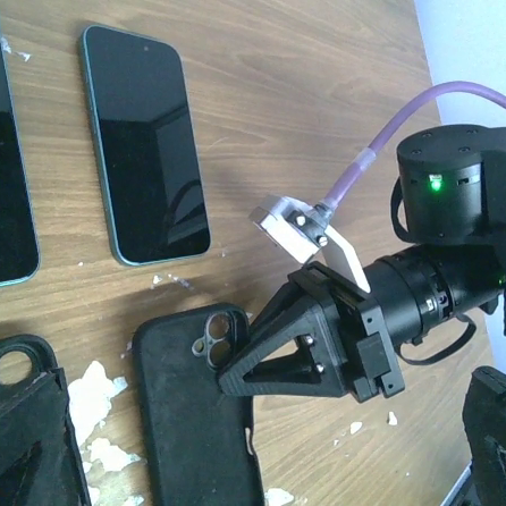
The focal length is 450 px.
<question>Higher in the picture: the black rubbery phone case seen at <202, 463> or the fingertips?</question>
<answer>The fingertips are higher in the picture.</answer>
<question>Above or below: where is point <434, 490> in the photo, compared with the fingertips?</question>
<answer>Point <434, 490> appears below the fingertips in the photo.</answer>
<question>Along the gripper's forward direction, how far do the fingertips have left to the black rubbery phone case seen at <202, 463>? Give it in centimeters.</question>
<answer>Around 11.4 cm to go.</answer>
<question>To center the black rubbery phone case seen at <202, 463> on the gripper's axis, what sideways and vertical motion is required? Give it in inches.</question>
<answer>Go 1.4 in to the left and 6.7 in down.</answer>
